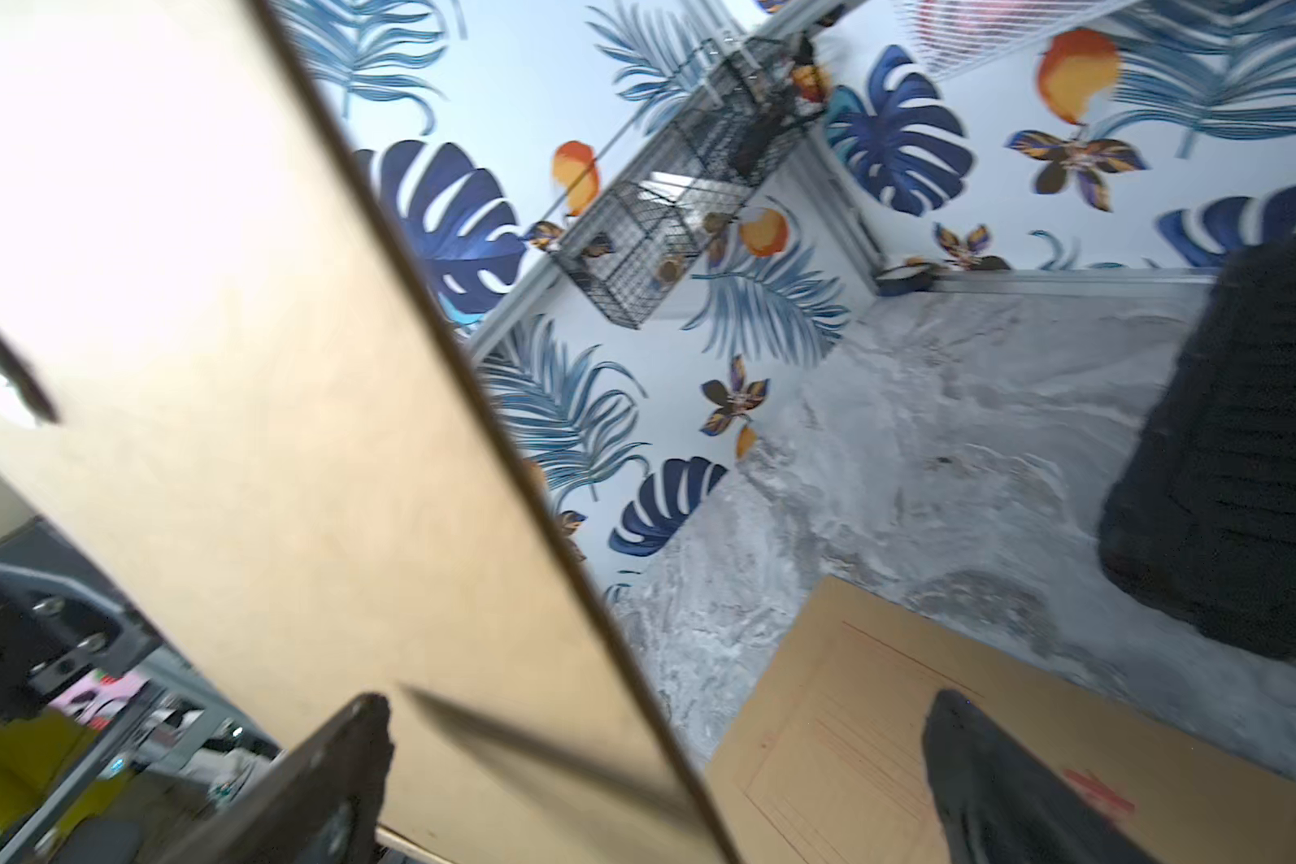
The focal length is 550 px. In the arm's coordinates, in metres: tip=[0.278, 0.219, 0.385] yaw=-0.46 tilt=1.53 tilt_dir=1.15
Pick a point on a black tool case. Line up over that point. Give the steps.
Black tool case: pixel (1284, 514)
Going straight down, the gripper lands at: (665, 725)
Gap right in the picture ≈ 0.202 m
Gap up in the picture ≈ 0.186 m
Picture right, in the arm's axes = (cos(yaw), sin(yaw)) = (cos(-0.46), sin(-0.46)) = (0.896, -0.444)
Picture up, in the arm's axes = (-sin(yaw), cos(yaw)) = (0.444, 0.896)
Move = gap right · picture right + gap up · picture up = 0.202 · (0.896, -0.444) + 0.186 · (0.444, 0.896) = (0.264, 0.077) m
Goal = tip + move = (0.278, 0.219) + (0.264, 0.077) = (0.542, 0.296) m
Length of the move = √(0.264² + 0.077²) = 0.275 m
Lined up before moving (within 0.02 m)? 0.275 ≥ 0.02, so no
